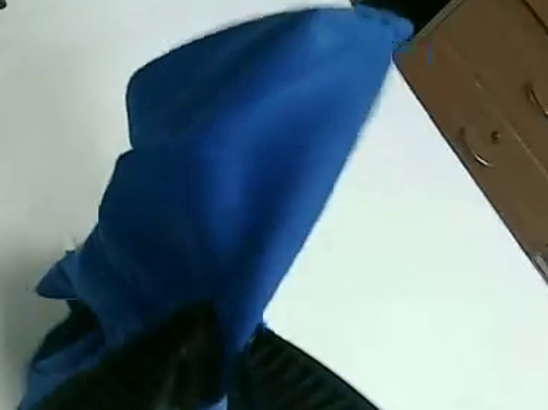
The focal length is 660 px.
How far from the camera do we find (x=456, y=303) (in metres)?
0.463

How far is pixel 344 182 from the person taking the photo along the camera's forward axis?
0.464 m

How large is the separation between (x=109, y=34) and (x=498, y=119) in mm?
1221

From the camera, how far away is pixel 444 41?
59.19 inches

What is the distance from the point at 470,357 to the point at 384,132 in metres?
0.171

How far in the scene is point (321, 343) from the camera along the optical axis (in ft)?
1.337

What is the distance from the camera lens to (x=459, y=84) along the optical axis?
5.004ft

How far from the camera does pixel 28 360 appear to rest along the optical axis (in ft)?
1.097

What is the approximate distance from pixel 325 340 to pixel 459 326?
0.105 m

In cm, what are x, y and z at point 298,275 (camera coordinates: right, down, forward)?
(1.6, 4.5, 42.0)

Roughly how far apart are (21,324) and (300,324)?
0.163 metres

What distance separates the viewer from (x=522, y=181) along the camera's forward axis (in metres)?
1.513

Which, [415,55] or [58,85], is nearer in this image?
[58,85]

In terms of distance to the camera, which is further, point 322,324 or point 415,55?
point 415,55

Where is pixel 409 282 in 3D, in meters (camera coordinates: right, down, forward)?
(0.092, 0.053, 0.453)

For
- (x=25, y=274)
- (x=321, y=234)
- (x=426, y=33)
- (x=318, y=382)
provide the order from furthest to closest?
1. (x=426, y=33)
2. (x=321, y=234)
3. (x=25, y=274)
4. (x=318, y=382)

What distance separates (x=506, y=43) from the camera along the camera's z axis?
4.604ft
